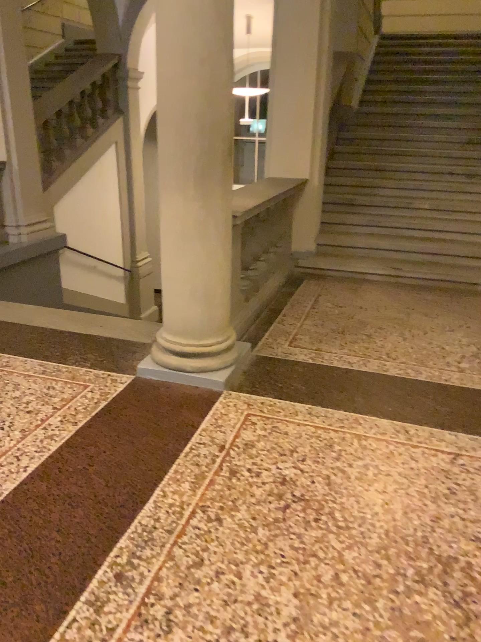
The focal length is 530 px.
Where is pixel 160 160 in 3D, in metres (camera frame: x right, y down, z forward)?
(-0.39, -0.76, 2.62)

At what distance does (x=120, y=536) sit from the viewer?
1859mm

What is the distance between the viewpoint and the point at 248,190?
367cm

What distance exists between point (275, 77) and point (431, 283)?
2.29 m

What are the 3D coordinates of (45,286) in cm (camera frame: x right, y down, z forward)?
(-155, -22, 422)

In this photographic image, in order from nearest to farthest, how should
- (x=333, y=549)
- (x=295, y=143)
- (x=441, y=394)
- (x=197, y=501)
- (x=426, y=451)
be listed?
(x=333, y=549) → (x=197, y=501) → (x=426, y=451) → (x=441, y=394) → (x=295, y=143)

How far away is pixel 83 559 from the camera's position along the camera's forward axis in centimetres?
176

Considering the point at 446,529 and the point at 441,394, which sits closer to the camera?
the point at 446,529

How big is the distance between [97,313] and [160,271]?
1209 millimetres

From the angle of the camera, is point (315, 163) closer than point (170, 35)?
No

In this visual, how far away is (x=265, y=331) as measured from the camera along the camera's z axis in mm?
3664

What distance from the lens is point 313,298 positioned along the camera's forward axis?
4.38 metres

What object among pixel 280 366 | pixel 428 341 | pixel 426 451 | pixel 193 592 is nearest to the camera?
pixel 193 592

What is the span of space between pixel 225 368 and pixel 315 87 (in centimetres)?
297

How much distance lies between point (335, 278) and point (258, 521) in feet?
10.7

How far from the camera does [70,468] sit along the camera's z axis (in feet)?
7.23

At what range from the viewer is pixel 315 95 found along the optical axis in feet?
15.4

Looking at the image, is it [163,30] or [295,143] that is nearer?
[163,30]

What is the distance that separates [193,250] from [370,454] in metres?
1.31

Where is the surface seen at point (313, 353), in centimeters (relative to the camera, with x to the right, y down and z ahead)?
(46, 25, 334)

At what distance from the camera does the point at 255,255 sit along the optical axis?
395 centimetres

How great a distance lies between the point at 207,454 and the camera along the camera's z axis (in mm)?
2330

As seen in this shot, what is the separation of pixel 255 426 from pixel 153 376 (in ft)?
2.40
